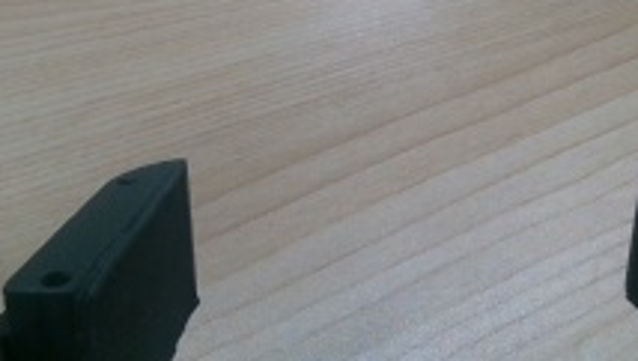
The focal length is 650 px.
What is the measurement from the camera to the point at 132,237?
0.258 ft

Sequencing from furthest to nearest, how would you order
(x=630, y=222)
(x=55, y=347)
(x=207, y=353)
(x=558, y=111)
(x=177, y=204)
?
(x=558, y=111) > (x=630, y=222) > (x=207, y=353) > (x=177, y=204) > (x=55, y=347)

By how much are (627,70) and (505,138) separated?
54 millimetres

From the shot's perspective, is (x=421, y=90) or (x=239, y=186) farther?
(x=421, y=90)

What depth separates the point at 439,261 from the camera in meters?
0.163

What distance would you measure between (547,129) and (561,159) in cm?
1.1

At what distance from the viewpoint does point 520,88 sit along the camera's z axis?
19.7cm

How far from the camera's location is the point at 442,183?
0.578 ft

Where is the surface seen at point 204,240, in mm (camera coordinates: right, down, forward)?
(-29, 15, 164)

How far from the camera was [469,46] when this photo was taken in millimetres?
206

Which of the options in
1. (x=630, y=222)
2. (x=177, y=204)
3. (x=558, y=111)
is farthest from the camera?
(x=558, y=111)

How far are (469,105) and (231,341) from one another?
9.8 centimetres

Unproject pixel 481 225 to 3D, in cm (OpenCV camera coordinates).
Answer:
(4.3, 1.2, 17.0)

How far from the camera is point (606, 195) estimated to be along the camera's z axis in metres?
0.176

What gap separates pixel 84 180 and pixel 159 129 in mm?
24

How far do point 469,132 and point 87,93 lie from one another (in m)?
0.111

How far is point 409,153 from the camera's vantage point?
181 mm

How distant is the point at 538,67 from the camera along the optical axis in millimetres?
203

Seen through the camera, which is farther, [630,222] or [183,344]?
[630,222]

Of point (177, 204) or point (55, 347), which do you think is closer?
point (55, 347)

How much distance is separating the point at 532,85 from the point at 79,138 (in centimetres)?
13.4

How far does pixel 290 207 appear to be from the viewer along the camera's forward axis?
0.559 feet

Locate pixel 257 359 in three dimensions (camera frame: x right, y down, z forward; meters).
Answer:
(-0.014, 0.040, 0.148)
